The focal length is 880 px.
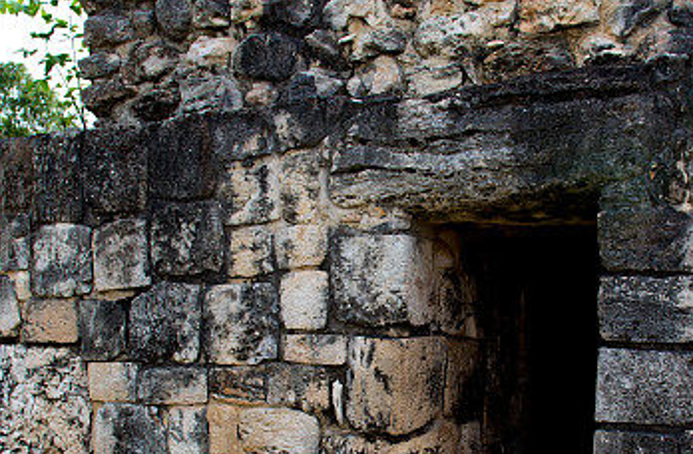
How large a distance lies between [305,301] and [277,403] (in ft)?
1.34

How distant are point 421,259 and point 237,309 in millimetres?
747

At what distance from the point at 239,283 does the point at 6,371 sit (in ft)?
3.99

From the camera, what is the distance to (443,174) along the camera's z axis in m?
3.12

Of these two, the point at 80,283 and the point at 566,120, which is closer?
the point at 566,120

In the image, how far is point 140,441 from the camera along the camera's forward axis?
3576 millimetres

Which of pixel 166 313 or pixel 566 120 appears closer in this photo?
pixel 566 120

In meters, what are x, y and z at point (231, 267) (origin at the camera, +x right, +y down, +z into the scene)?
(-0.46, 0.16, 3.47)

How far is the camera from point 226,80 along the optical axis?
3717mm

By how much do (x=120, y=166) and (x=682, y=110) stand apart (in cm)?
221

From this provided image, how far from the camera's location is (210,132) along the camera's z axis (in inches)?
140

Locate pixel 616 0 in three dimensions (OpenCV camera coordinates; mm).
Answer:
(931, -776, 3092)

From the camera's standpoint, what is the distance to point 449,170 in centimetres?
310

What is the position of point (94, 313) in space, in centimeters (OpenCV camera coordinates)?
(-107, 37, 370)

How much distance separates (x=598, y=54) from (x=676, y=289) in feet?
2.88

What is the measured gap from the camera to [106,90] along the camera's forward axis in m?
4.00

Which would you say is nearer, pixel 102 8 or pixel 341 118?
pixel 341 118

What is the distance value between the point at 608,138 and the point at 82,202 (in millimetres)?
2200

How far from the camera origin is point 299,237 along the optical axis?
335 centimetres

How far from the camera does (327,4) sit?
3533mm

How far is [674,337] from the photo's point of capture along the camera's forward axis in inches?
106
